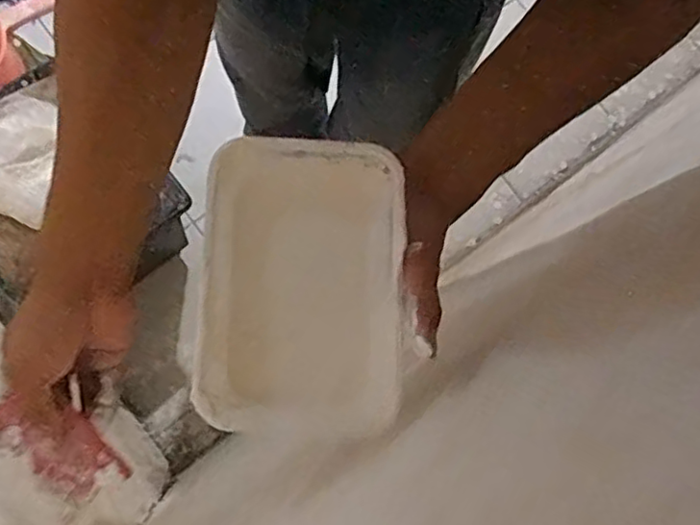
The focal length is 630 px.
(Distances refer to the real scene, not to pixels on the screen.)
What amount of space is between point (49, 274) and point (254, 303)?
0.14 metres

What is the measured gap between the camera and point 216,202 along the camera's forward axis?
378mm

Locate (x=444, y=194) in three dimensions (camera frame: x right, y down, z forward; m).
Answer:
(0.063, -0.045, 0.419)

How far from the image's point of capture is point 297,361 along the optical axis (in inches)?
15.19

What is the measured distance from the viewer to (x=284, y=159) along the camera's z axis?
38.8 centimetres

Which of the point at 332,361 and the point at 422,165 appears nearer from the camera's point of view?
the point at 332,361

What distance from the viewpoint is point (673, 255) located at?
0.37m

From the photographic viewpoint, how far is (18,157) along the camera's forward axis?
0.79 metres

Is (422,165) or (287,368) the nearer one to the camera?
(287,368)

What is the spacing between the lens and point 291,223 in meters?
0.40

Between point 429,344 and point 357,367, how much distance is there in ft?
0.20

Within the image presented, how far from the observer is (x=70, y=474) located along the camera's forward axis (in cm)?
44.2

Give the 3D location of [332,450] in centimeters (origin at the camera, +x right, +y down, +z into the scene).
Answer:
(-1.0, 11.0, 37.0)

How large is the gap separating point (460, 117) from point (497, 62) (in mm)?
45

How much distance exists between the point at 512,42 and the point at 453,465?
10.83 inches

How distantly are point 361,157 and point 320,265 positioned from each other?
7.2cm

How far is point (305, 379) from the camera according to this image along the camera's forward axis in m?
0.38

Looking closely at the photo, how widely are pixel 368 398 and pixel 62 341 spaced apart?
202mm

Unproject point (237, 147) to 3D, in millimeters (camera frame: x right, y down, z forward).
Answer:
(-67, -69, 379)

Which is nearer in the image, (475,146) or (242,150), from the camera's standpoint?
(242,150)

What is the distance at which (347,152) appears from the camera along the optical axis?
0.39m
